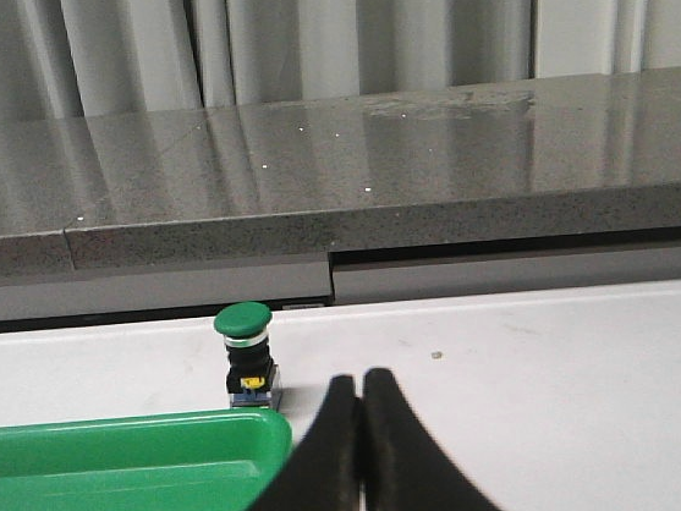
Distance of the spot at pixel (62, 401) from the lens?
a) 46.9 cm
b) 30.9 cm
a)
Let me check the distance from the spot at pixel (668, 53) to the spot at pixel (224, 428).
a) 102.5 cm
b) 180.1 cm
a)
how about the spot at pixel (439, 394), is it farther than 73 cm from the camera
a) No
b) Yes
a)
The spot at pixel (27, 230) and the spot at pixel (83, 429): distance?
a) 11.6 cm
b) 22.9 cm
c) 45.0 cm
b)
